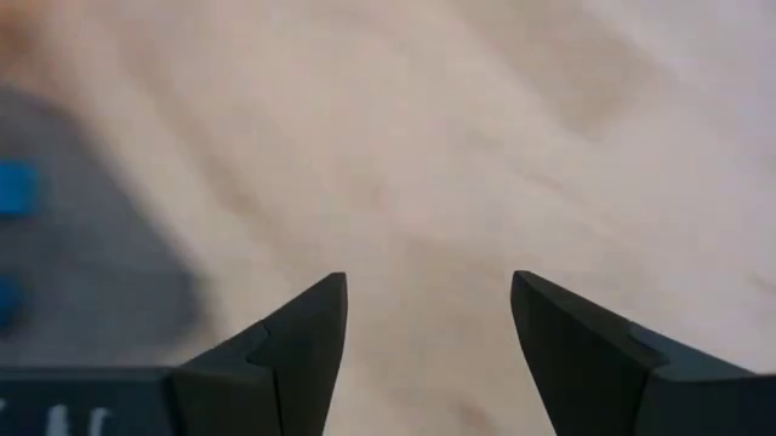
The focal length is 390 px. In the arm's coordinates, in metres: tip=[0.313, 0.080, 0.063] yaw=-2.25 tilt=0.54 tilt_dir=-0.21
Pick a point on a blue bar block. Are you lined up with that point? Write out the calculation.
Blue bar block: pixel (17, 171)
Where the gripper would land: (454, 277)
Offset right in the picture ≈ -0.252 m
Offset up in the picture ≈ 0.060 m
Picture right, in the arm's axes = (cos(yaw), sin(yaw)) = (cos(-2.25), sin(-2.25)) = (-0.628, -0.778)
Picture up, in the arm's axes = (-sin(yaw), cos(yaw)) = (0.778, -0.628)
Move = offset right · picture right + offset up · picture up = -0.252 · (-0.628, -0.778) + 0.060 · (0.778, -0.628) = (0.205, 0.158) m
Goal = tip + move = (0.313, 0.080) + (0.205, 0.158) = (0.518, 0.238) m
Distance to move = √(0.205² + 0.158²) = 0.259 m
Lined up (within 0.02 m)? 0.259 ≥ 0.02, so no
